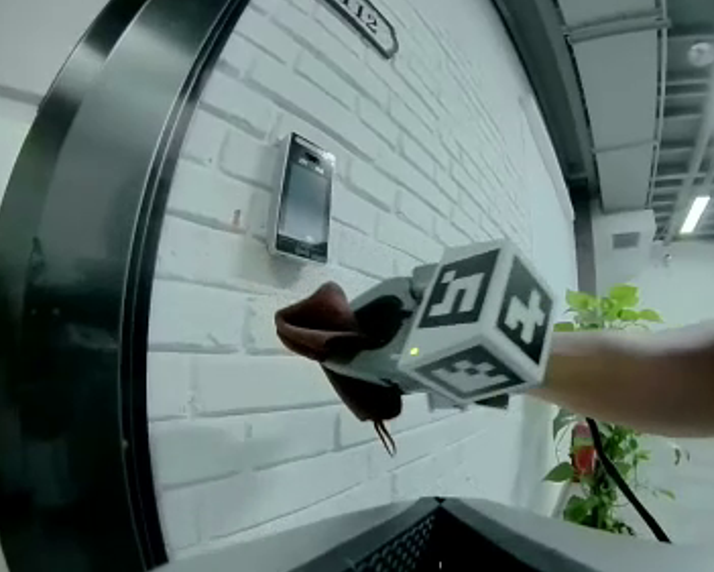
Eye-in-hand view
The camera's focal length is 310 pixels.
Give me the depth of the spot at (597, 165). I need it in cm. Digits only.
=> 240.2
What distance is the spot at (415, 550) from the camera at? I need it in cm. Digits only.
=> 7.2
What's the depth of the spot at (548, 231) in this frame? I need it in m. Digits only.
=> 1.760
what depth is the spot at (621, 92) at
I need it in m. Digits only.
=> 1.564
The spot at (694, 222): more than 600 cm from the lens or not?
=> No
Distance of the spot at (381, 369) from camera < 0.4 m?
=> Yes
